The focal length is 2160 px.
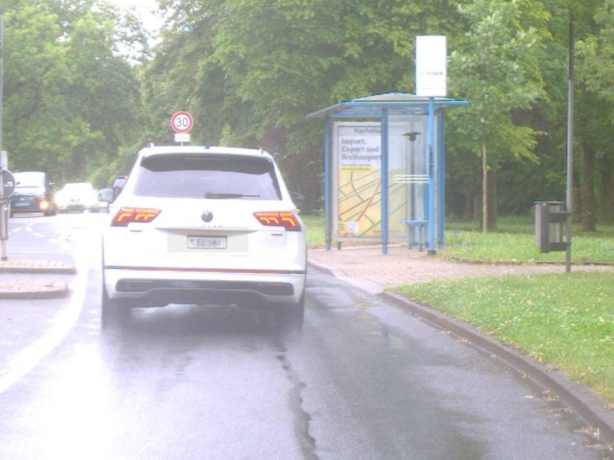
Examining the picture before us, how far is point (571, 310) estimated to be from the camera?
65.4ft

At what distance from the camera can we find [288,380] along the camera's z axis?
50.4ft

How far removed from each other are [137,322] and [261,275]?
1.19m

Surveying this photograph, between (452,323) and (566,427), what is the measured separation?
7.75 metres

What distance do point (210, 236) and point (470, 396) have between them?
4.13 metres

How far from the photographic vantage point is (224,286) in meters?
17.9

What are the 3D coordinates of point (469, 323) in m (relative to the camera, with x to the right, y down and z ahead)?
(1.47, 0.84, 19.75)

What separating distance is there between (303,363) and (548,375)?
3.23 m

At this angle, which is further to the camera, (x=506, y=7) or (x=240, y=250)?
(x=506, y=7)

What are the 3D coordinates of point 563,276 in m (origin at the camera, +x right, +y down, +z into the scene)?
(3.03, 0.54, 25.71)

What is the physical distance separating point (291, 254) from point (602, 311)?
3572 millimetres

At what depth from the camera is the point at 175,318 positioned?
1811cm

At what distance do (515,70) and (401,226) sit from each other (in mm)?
8760

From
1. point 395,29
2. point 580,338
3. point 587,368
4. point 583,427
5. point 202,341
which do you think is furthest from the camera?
point 395,29

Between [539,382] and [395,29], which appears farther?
[395,29]

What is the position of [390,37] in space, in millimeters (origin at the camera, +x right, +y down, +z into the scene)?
(1840, -4251, 48045)

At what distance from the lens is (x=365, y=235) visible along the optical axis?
36.4 meters

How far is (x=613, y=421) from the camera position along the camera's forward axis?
40.8ft

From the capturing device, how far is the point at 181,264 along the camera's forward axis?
59.2ft

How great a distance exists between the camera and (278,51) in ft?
157

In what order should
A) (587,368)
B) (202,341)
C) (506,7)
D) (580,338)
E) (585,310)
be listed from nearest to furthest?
(587,368) → (580,338) → (202,341) → (585,310) → (506,7)

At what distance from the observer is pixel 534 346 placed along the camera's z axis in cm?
1695

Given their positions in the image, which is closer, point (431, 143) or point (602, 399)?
point (602, 399)
